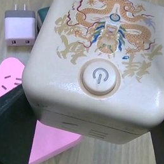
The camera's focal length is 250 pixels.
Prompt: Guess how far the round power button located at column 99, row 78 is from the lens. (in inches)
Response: 3.6 inches

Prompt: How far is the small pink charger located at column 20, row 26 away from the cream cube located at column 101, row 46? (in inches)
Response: 10.3 inches

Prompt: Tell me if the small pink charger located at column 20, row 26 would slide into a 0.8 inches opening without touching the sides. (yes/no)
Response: No

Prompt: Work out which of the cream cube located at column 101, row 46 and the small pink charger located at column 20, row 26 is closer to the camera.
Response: The cream cube

